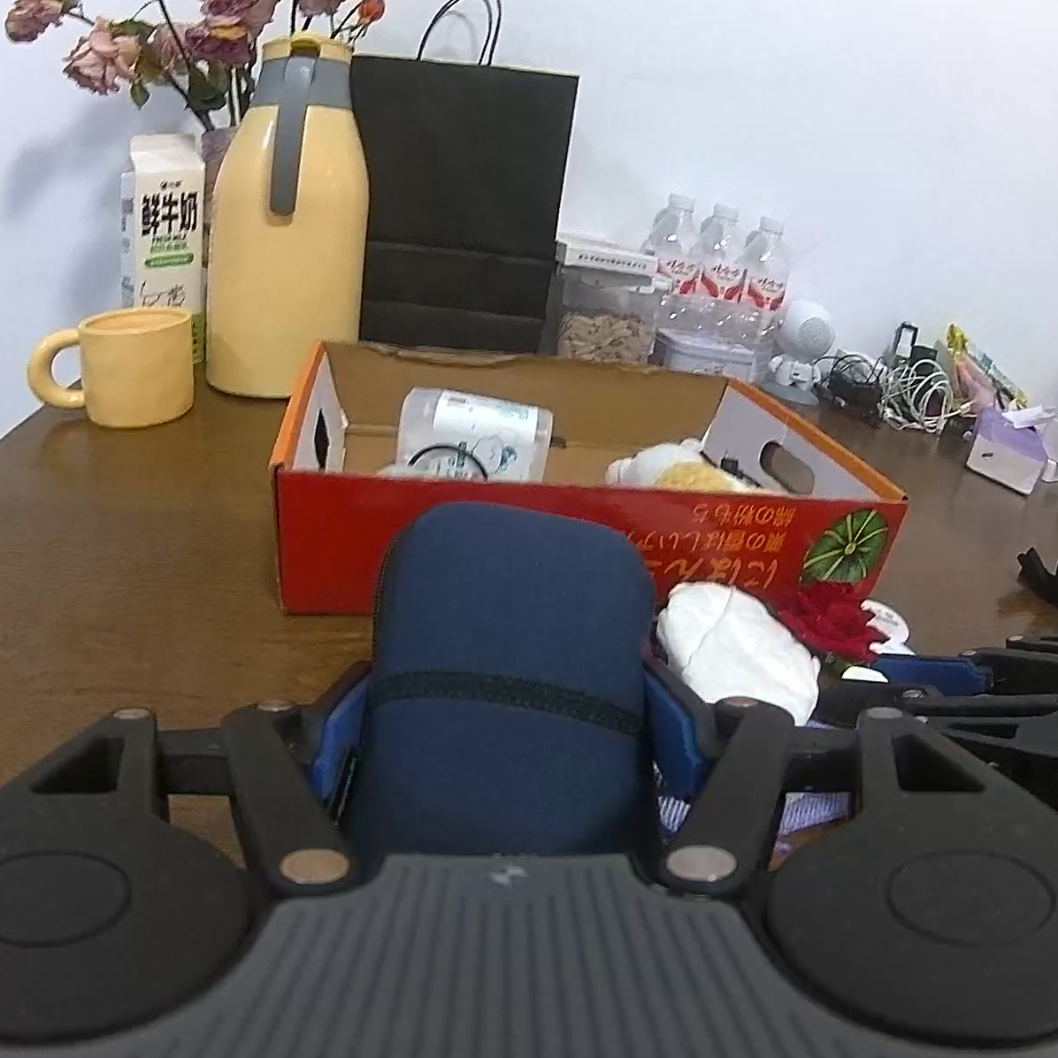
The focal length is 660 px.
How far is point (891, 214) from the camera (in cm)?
76.1
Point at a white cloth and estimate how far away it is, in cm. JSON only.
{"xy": [745, 659], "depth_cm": 24.3}
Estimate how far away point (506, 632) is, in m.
0.124
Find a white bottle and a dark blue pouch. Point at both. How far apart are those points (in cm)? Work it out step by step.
White bottle: pixel (475, 433), depth ≈ 35.5 cm
Dark blue pouch: pixel (510, 663), depth ≈ 12.1 cm
Offset across the image ≈ 7.2 cm
Depth offset = 35.5 - 12.1 = 23.4 cm
Straight-line distance = √(offset across the image² + depth offset²) = √(7.2² + 23.4²) = 24.5 cm
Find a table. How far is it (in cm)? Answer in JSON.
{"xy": [28, 593], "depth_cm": 25.9}
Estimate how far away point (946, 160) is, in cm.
72.5
